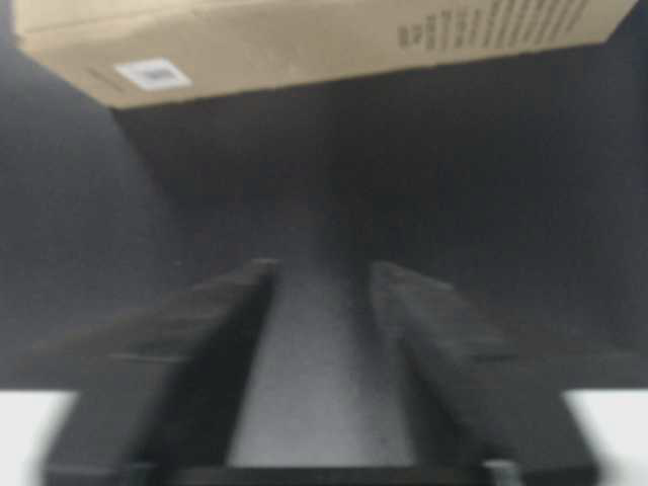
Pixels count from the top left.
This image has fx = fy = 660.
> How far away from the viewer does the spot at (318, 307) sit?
About 23.8 cm.
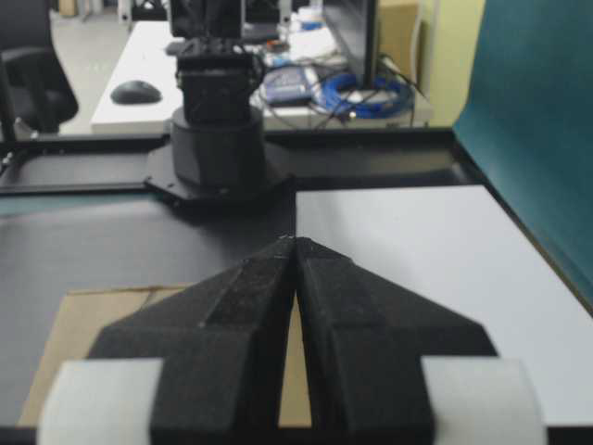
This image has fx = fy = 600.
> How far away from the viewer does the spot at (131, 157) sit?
About 83.0 cm.
